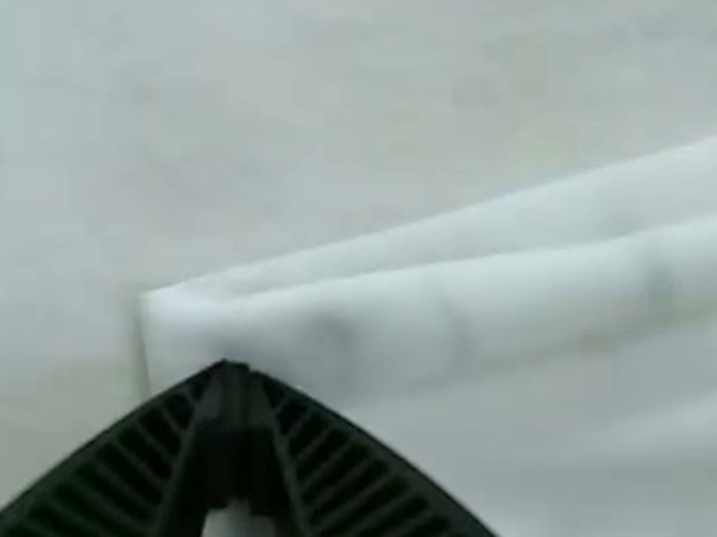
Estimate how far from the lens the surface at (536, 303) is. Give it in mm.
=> 138 millimeters
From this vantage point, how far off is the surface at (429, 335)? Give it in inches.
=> 5.4 inches
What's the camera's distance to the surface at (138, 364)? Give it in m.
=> 0.131 meters
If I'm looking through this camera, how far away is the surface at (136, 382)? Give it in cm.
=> 13.1 centimeters
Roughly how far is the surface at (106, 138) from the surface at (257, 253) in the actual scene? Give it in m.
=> 0.027 meters
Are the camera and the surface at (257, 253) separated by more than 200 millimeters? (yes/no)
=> No
